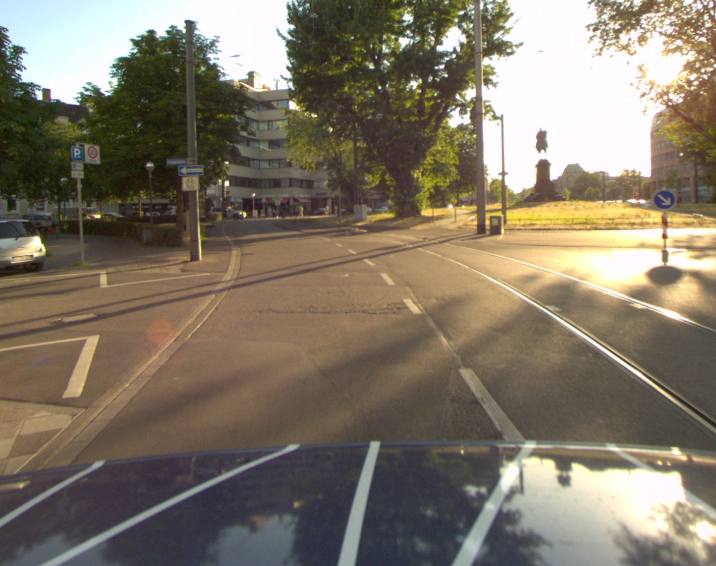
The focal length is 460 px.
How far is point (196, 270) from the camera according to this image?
44.1ft

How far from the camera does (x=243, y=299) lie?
8.99 meters

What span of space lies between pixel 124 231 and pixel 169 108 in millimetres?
8457

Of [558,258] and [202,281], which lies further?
[558,258]

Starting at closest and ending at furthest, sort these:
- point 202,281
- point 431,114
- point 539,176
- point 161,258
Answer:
point 202,281
point 161,258
point 431,114
point 539,176

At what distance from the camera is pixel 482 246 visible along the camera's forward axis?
1556 cm

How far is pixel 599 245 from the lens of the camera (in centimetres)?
1453

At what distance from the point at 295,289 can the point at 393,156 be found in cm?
2594

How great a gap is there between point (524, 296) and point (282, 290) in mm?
4769

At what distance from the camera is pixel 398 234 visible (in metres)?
23.3

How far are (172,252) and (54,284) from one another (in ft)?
21.0

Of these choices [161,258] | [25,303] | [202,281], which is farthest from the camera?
[161,258]

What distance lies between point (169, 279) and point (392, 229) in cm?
1805

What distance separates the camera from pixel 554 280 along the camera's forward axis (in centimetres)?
905

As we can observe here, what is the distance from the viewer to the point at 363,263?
1310 centimetres

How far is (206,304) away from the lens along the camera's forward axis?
870cm

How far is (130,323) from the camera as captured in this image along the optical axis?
7583 millimetres

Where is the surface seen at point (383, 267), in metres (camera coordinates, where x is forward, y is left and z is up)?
(12.48, -0.74, 0.47)

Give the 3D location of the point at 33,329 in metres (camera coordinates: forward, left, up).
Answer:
(7.57, 5.03, -0.67)

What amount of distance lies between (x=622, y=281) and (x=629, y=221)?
19.7m

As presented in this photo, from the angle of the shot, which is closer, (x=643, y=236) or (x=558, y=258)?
(x=558, y=258)

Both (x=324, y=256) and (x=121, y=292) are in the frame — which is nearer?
(x=121, y=292)

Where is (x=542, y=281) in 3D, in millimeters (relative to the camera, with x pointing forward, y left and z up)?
(9072, -3686, 54)
